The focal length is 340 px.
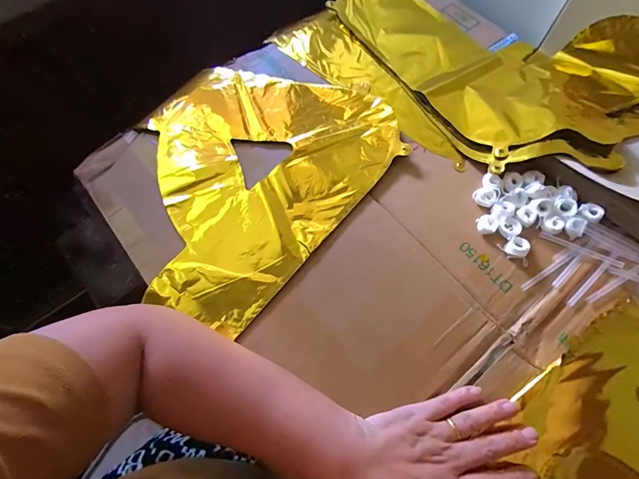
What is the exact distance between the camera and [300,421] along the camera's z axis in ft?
0.90

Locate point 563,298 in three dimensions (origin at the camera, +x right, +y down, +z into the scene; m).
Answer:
(0.244, 0.059, 0.343)

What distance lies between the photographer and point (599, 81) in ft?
1.39

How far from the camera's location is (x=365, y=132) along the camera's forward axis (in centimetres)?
41.5

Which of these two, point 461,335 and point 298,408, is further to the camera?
point 461,335

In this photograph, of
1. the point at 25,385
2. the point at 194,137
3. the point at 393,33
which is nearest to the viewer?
the point at 25,385

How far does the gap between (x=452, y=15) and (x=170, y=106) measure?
427 mm

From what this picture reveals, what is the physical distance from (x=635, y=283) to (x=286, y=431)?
36.7 centimetres

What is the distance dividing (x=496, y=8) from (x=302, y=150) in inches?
19.90

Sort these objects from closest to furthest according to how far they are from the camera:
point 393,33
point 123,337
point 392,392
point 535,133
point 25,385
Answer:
point 25,385, point 123,337, point 392,392, point 535,133, point 393,33

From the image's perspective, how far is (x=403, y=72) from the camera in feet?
1.51

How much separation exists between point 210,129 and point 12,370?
0.34m

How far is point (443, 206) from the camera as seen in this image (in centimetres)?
38.5

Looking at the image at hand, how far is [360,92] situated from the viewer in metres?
0.44

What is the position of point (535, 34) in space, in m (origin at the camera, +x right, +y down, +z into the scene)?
(0.388, -0.368, 0.616)

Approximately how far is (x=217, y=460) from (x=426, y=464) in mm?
303

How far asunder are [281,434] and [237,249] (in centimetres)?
19.0

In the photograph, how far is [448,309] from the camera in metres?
0.34

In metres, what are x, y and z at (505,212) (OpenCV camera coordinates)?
(0.201, -0.029, 0.371)

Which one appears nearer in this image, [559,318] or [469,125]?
[559,318]

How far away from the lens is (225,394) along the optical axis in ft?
0.85

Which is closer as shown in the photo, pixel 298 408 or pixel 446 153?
pixel 298 408

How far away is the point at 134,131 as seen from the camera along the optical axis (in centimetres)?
46.3
